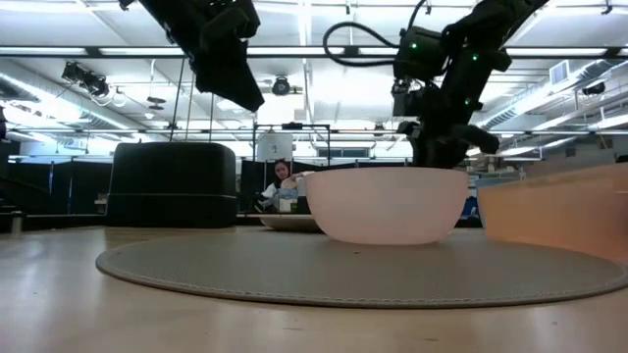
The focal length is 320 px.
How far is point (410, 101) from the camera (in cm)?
42.0
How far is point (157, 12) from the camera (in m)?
0.389
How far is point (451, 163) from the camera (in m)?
0.450
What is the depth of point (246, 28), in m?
0.370
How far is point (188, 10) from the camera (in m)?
0.388
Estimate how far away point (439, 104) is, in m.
0.428
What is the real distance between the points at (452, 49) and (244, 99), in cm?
30.5
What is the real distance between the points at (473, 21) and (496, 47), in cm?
7.2
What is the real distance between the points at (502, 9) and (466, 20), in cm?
4.5
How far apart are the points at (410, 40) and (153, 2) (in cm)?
34.2
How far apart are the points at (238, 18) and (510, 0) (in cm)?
36.1
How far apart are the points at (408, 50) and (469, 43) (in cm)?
9.7
